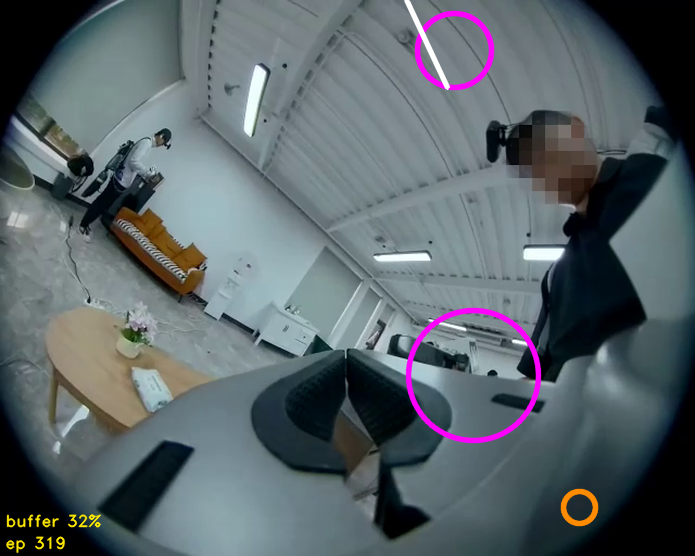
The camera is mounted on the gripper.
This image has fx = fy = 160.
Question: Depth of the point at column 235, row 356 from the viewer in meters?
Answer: 1.83 m

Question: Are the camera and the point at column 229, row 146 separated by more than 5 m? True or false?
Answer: false

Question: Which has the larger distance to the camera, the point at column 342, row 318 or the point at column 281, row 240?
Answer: the point at column 342, row 318

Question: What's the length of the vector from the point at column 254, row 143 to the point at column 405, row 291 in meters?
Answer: 5.35 m

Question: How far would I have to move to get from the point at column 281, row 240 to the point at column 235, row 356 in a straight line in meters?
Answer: 2.41 m

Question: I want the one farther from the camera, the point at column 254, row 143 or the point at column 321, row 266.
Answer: the point at column 321, row 266

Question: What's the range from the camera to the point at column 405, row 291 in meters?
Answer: 4.86 m

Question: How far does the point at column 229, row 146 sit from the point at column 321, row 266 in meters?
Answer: 3.52 m

